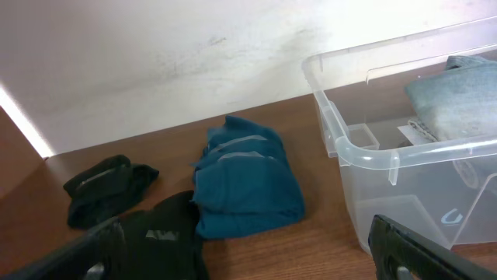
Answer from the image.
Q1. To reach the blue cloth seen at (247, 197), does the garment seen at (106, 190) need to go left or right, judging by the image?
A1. right

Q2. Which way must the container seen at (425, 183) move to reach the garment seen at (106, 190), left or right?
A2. left

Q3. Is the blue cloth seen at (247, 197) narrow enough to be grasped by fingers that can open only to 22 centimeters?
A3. yes

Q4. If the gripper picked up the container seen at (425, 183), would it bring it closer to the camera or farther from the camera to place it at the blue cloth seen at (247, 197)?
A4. farther

